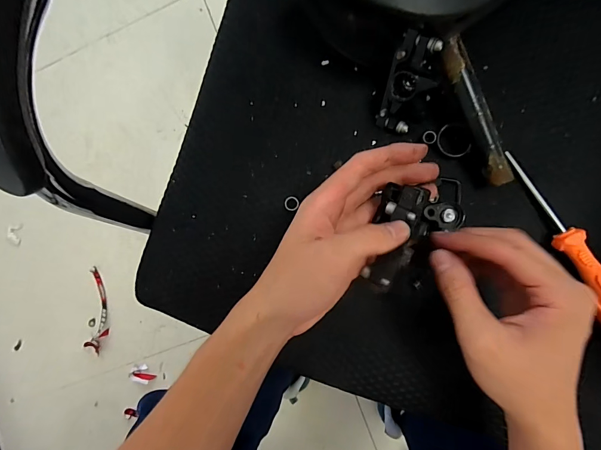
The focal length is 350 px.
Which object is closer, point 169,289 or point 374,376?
point 374,376

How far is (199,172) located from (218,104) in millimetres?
75

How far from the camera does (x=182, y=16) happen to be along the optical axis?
0.870 metres

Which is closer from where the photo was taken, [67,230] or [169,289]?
[169,289]

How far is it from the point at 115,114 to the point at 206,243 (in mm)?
739

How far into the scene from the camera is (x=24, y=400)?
90.7 cm

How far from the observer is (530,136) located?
1.043 ft

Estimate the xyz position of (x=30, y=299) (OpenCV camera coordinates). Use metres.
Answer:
(-0.719, 0.198, 0.923)

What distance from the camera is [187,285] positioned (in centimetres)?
35.8

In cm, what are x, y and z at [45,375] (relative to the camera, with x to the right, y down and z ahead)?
(-66.8, 39.5, 90.6)

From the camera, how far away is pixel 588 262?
285 millimetres

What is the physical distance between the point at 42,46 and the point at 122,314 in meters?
0.689

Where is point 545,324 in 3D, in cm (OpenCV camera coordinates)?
(14.1, 5.8, 19.9)

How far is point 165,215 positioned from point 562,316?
0.344 m

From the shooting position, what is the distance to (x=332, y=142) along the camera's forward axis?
0.344m

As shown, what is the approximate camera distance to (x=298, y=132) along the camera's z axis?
0.346 meters

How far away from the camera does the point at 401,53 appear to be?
29.2 cm

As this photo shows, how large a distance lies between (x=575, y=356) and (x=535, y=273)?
0.178ft

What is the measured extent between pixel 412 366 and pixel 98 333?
2.684ft

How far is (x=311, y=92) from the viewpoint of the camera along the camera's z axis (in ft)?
1.139

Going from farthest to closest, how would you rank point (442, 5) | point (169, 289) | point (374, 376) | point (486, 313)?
point (169, 289) > point (374, 376) > point (442, 5) > point (486, 313)

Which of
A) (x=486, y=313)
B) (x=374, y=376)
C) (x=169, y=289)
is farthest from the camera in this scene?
(x=169, y=289)

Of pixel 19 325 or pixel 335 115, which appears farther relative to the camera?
pixel 19 325
